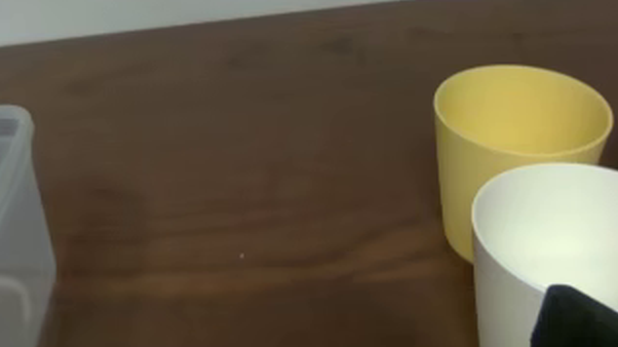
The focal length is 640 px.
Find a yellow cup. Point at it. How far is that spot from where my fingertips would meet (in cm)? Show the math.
Where the fingertips would meet: pixel (221, 333), depth ≈ 9.5 cm
Yellow cup: pixel (521, 114), depth ≈ 31.0 cm
Forward = object depth - fingertip depth = 31.0 - 9.5 = 21.5 cm
Right of the fingertips ≈ 14.7 cm
Down from the fingertips ≈ -2.8 cm
Straight-line distance = sqrt(forward^2 + right^2 + down^2) = sqrt(21.5^2 + 14.7^2 + (-2.8)^2) = 26.2 cm
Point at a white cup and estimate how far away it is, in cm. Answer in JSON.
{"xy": [581, 229], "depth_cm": 24.5}
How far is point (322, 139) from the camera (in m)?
0.424
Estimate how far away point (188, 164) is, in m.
0.418
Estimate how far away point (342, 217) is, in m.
0.357
